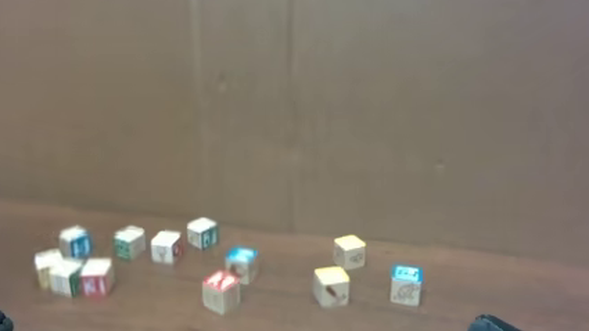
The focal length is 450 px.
camera range to the point at <142, 10>:
64.2 centimeters
closest to lens, the point at <582, 309> or the point at <215, 125>:
the point at <582, 309>
range to the point at <216, 103>:
65.0 centimeters
depth to the point at <255, 128>:
64.5 centimeters
the point at <555, 266> depth from viewpoint:
57.9 centimeters
the point at <481, 20> camera range:
53.3 centimeters
measured distance the point at <142, 10> to the point at <255, 128>:
24.2 centimeters
